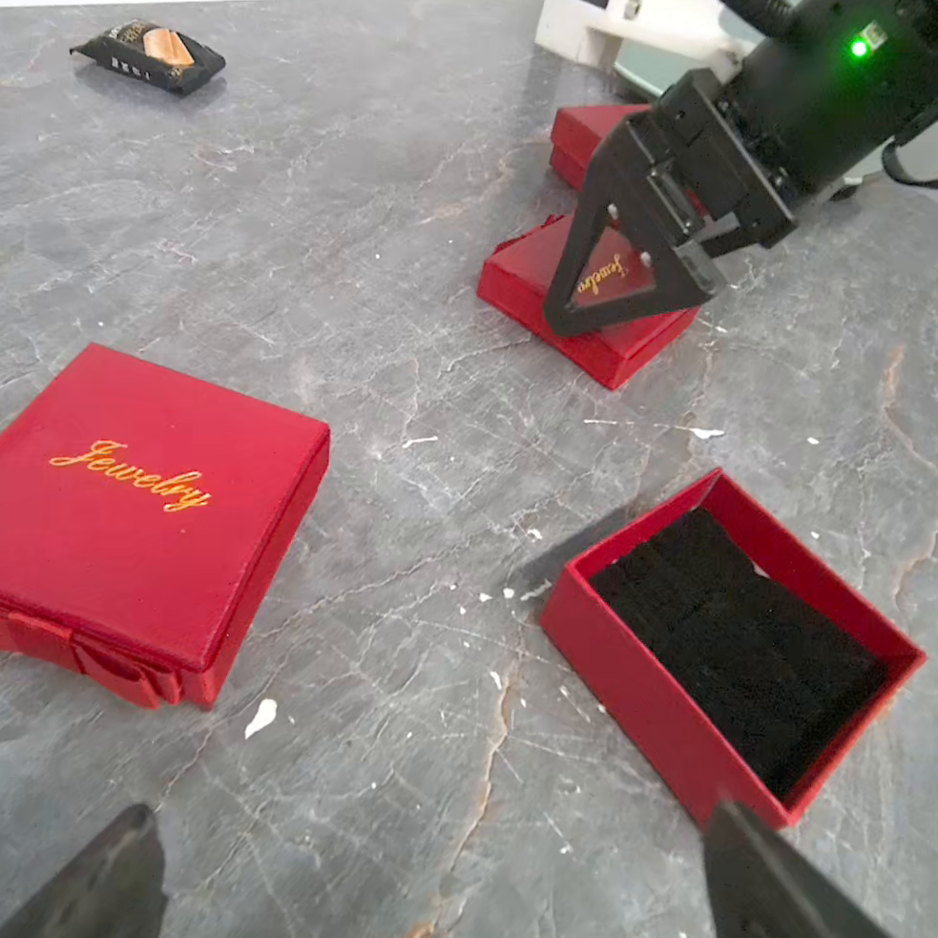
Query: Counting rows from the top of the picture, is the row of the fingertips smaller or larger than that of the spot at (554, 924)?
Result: The row number is smaller for the fingertips.
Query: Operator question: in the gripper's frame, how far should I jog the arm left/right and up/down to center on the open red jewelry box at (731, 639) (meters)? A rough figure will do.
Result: Move the gripper 0.10 meters right and 0.06 meters down.
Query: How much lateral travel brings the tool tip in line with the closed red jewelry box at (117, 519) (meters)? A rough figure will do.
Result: Best guess: 0.08 meters left.
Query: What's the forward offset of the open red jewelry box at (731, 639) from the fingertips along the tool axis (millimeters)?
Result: Something like 101 millimeters.
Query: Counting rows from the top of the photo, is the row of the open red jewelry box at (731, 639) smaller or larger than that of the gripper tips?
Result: The row number is smaller for the open red jewelry box at (731, 639).
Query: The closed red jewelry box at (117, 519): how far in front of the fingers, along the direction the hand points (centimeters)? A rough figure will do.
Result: Close to 9 centimeters.
